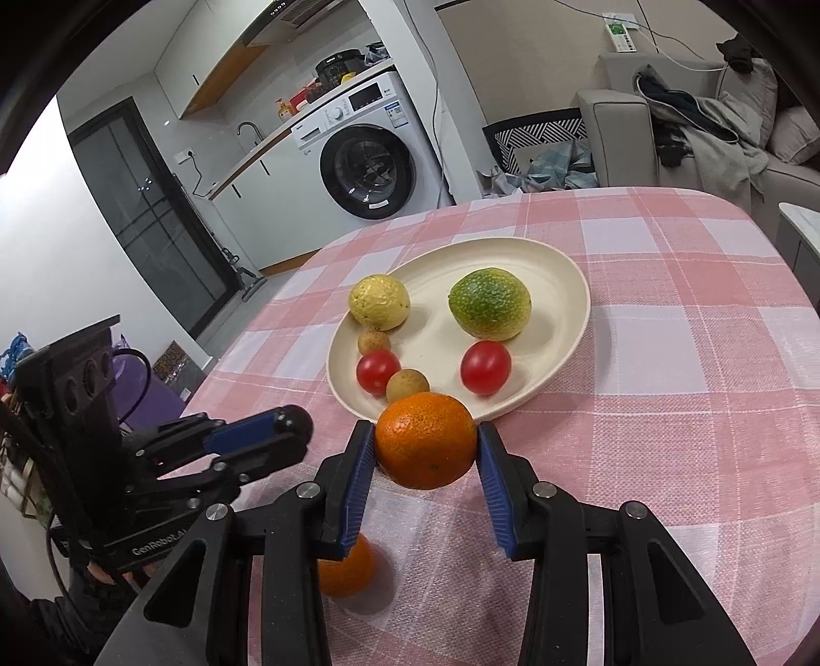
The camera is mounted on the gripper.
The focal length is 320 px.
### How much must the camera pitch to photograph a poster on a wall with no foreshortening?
approx. 36°

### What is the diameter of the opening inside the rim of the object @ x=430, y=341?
approx. 7.3 inches

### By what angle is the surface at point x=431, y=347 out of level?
approx. 1°

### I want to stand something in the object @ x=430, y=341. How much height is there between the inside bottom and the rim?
approx. 1.0 inches

